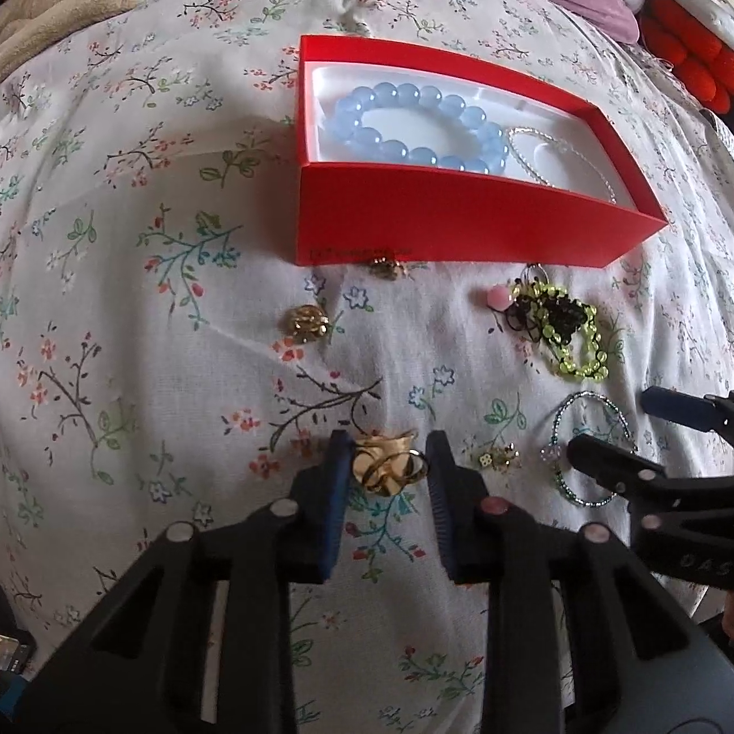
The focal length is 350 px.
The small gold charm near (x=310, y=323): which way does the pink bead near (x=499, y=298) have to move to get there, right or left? Left.
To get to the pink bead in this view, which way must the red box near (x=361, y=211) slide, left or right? Right.
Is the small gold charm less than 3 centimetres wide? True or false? True.
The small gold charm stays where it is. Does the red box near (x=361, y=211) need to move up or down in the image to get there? Down.
